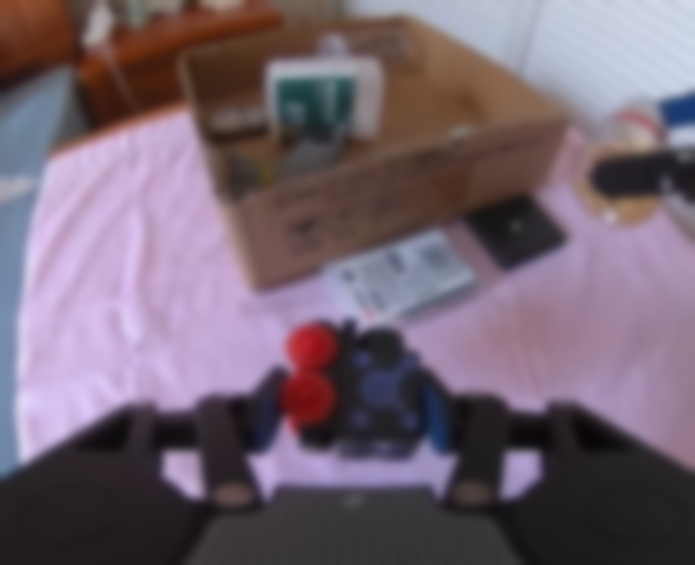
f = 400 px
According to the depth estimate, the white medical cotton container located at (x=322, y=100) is 10.4 in from the camera.
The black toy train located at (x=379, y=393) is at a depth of 5.2 in.
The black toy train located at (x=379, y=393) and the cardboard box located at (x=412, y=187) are 5.4 in apart.
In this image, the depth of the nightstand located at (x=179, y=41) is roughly 27.3 in.
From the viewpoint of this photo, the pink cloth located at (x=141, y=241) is 10.5 in away.
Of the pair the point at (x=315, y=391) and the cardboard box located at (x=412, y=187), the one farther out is the cardboard box located at (x=412, y=187).
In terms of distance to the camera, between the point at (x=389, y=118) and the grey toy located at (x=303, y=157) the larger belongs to the point at (x=389, y=118).
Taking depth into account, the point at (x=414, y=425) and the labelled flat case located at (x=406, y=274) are 5.1 in apart.
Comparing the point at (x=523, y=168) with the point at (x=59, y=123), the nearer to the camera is the point at (x=523, y=168).
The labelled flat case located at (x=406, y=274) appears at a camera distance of 9.5 in.
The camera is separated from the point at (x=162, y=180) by 12.1 in.
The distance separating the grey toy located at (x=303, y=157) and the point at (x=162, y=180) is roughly 5.8 in.
